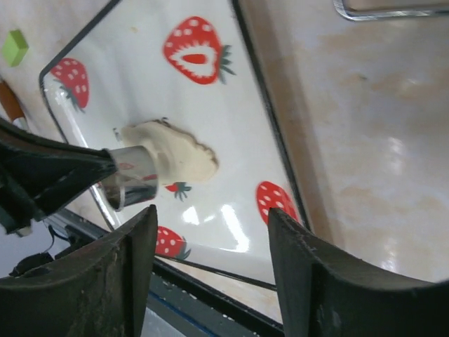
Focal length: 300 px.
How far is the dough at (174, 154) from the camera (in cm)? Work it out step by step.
Physical size ≈ 8.1 cm
Edges: (145, 123), (199, 182)
Size in pixels = sqrt((199 - 145)^2 + (182 - 123)^2) = 80 px
Depth = focal length * physical size / size in pixels = 300 * 8.1 / 80 = 30.4 cm
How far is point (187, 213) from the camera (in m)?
0.331
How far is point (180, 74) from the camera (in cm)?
24.1
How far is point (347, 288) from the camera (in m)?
0.059
